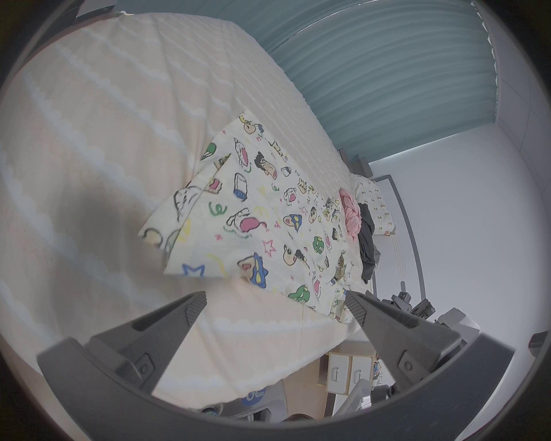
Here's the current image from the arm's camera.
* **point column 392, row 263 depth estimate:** 1094 millimetres
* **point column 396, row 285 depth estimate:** 1005 millimetres
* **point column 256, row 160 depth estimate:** 259 millimetres
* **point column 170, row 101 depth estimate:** 141 millimetres
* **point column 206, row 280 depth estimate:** 139 millimetres
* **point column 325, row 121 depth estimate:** 1258 millimetres
